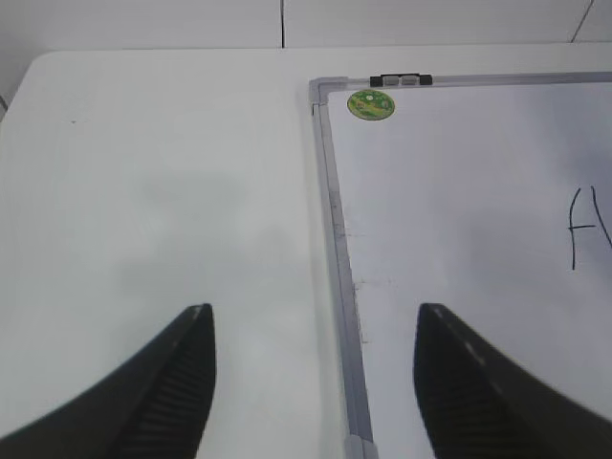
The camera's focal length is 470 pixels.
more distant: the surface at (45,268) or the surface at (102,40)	surface at (102,40)
